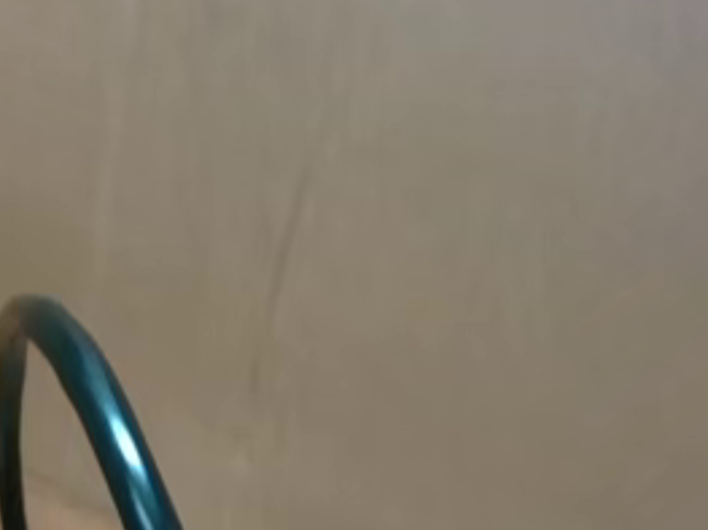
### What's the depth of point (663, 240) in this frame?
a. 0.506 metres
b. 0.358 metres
a

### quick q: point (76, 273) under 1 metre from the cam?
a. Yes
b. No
a

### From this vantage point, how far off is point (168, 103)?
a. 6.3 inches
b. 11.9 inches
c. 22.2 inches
c

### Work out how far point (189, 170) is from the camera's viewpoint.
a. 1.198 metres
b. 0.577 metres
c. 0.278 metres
b

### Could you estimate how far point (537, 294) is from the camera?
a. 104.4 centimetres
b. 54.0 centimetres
b

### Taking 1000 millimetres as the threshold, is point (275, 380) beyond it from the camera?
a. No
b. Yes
a

